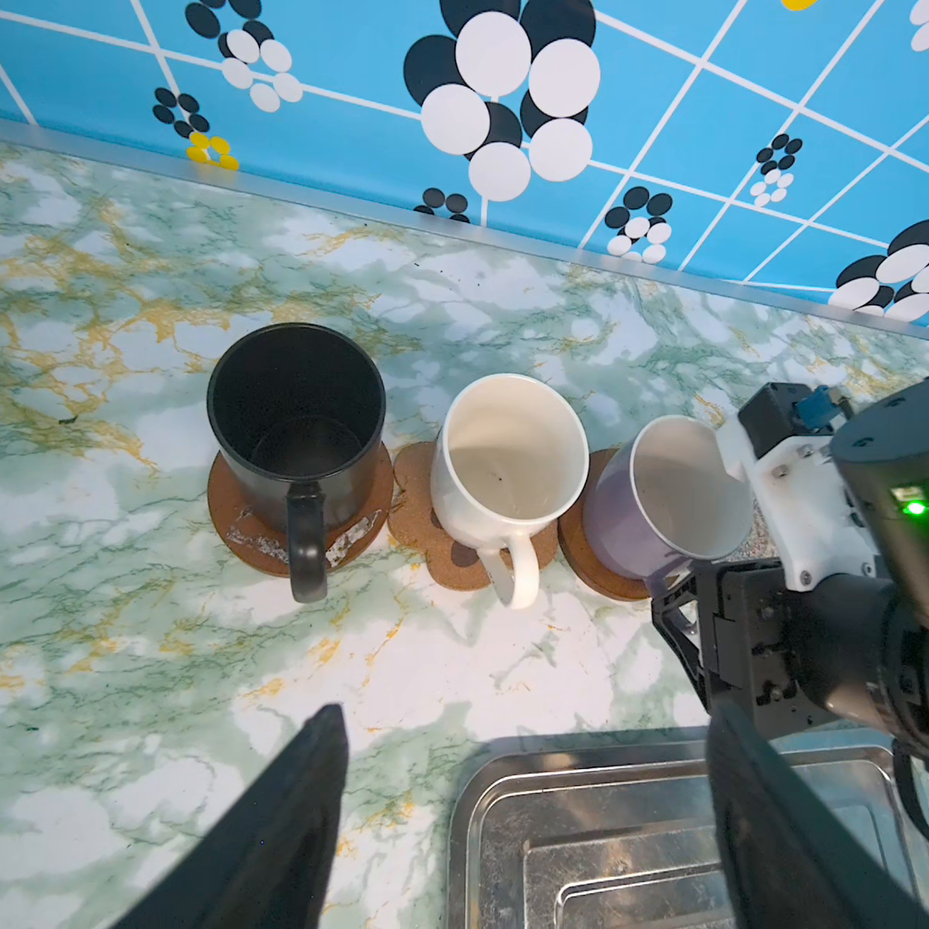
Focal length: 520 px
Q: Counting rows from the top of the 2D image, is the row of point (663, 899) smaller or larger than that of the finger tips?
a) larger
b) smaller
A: a
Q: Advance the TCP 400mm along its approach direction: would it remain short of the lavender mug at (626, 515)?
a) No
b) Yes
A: a
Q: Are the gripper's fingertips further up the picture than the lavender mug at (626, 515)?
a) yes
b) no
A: b
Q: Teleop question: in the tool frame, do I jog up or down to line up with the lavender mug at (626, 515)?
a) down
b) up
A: a
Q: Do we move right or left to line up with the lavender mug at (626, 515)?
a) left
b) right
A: b
